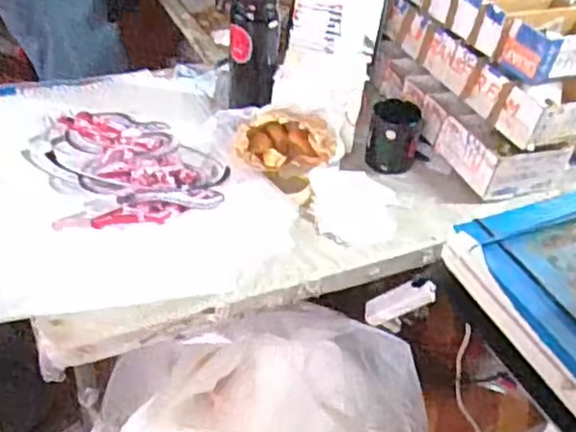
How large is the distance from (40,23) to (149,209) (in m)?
0.887

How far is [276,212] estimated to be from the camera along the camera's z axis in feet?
3.217

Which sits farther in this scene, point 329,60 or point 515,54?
point 329,60

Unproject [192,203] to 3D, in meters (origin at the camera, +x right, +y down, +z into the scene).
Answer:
(-0.142, -0.019, 0.995)

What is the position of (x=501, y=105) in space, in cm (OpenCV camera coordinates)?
(32.9, -17.0, 102.9)

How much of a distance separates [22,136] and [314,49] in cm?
50.9

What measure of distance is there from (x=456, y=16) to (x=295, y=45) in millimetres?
275

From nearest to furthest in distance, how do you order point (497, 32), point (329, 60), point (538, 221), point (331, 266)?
point (538, 221) → point (331, 266) → point (497, 32) → point (329, 60)

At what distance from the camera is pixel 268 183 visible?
1031mm

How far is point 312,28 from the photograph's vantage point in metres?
1.167

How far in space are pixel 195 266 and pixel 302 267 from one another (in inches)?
5.72

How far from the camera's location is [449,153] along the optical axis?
1086 mm

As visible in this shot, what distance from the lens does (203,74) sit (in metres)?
1.261

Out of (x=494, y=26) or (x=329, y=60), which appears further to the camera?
(x=329, y=60)

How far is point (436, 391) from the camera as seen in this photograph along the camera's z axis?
1414 mm

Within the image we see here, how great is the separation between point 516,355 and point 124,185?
24.38 inches

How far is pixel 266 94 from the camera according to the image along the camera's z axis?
109.1 centimetres

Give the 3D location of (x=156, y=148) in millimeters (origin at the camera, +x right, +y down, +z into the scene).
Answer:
(-214, -110, 1092)

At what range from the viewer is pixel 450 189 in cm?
107.6

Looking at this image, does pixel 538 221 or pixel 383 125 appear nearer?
pixel 538 221

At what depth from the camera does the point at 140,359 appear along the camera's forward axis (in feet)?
3.614

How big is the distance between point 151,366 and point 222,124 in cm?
42.1

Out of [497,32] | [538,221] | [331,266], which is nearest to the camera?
[538,221]
